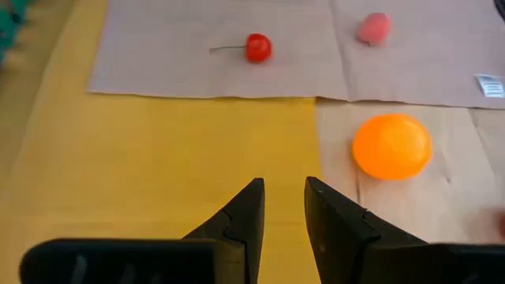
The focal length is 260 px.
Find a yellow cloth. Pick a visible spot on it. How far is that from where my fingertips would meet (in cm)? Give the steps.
Where the fingertips would meet: pixel (278, 189), depth ≈ 11.0 cm
Yellow cloth: pixel (134, 164), depth ≈ 18.7 cm
Forward = object depth − fingertip depth = 18.7 − 11.0 = 7.7 cm
Right of the fingertips ≈ -9.8 cm
Down from the fingertips ≈ -0.4 cm
Distance = √(forward² + right² + down²) = √(7.7² + (-9.8)² + (-0.4)²) = 12.5 cm
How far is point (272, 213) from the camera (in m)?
0.183
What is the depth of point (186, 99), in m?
0.214
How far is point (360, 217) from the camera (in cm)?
6.9
